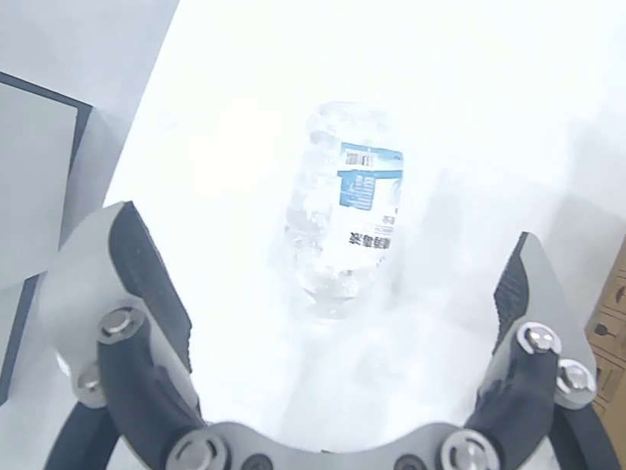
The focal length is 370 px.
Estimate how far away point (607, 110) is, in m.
0.345
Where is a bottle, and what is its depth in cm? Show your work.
Pixel: (341, 211)
Edges: (291, 200), (395, 220)
Size in pixels = √((395 − 291)² + (220 − 200)²) = 106 px
Actual size ≈ 7.8 cm
Depth = focal length × actual size / size in pixels = 370 × 7.8 / 106 = 27.2 cm
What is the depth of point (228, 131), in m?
0.291
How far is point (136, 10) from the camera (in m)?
0.813
